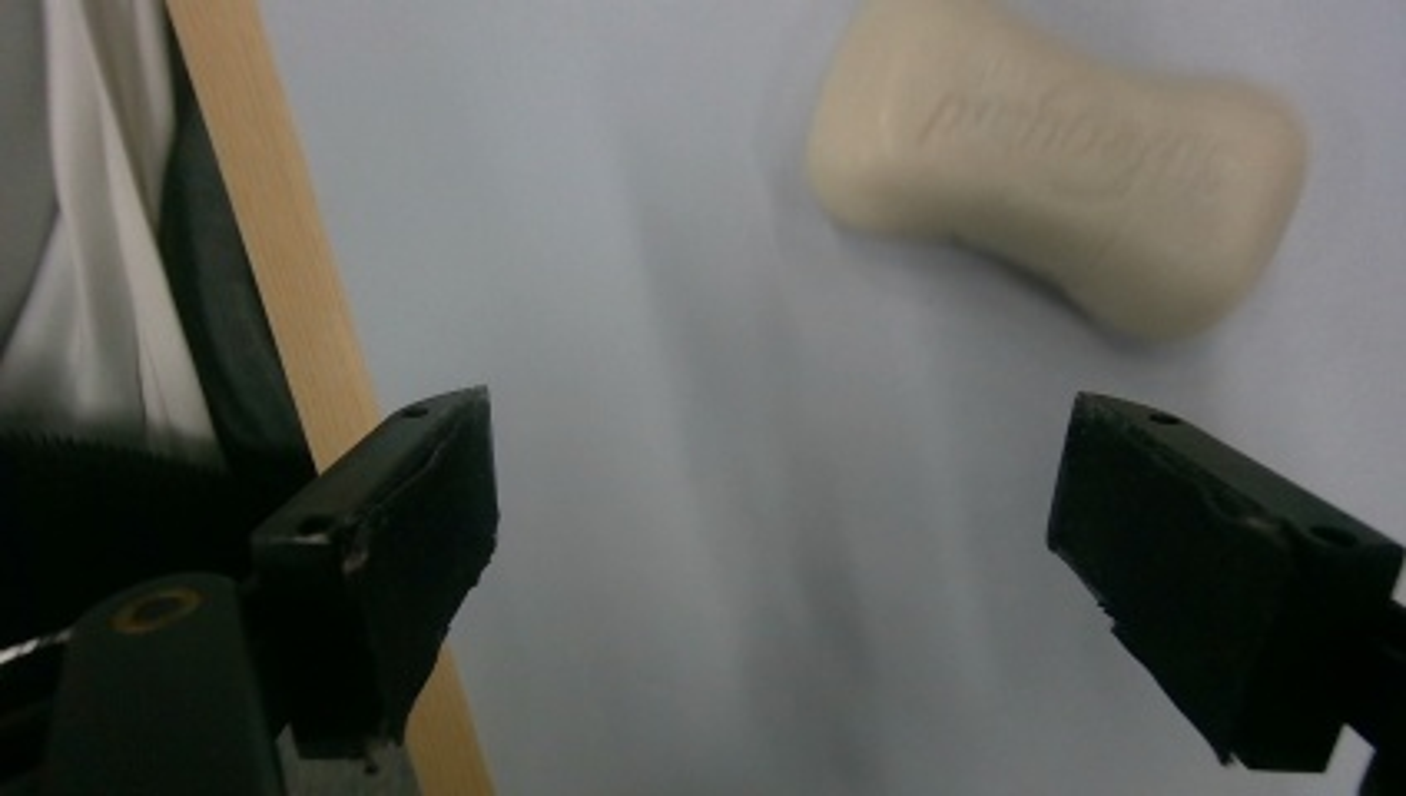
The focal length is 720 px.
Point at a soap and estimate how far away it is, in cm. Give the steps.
Location: (1105, 174)
Opposite edges: (824, 87), (1277, 238)
Span in pixels = sqrt((1277 - 824)^2 + (238 - 87)^2) = 478 px
True span ≈ 8.9 cm
Distance = focal length * true span / span in pixels = 720 * 8.9 / 478 = 13.4 cm
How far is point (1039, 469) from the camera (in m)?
0.170
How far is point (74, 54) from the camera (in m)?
0.197
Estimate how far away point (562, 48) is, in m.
0.165
